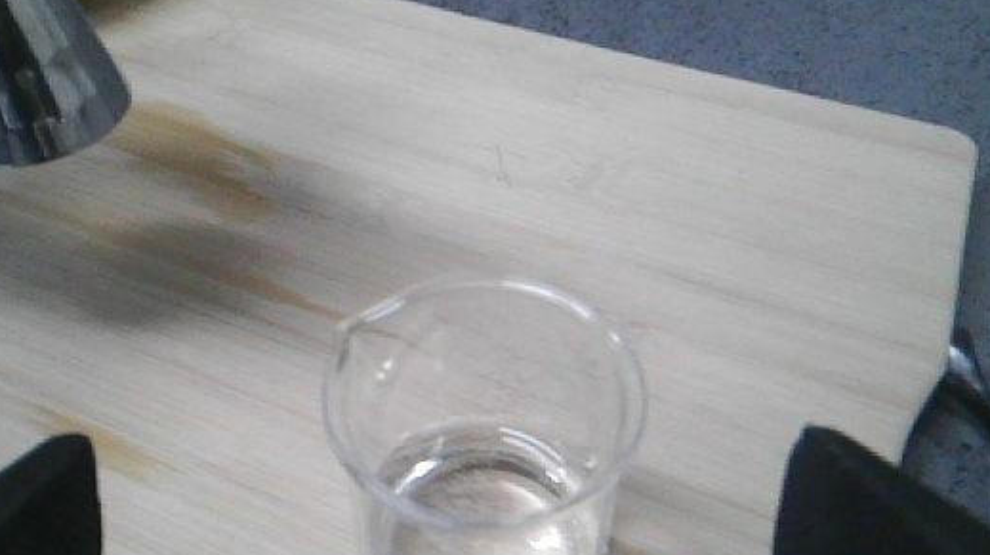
Q1. How much left-right adjustment before the fingers are lined up with the jigger near (12,56), in mm? Answer in JSON. Positive means right.
A1. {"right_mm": -87}

Q2. How far must the jaws travel forward to reach the level of the jigger near (12,56), in mm? Answer in JSON.
A2. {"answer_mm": 90}

Q3. In the wrist camera, up or down from the end effector centerline, how far is the jigger near (12,56), in mm? Answer in JSON. Use signs: + is down.
A3. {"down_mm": -40}

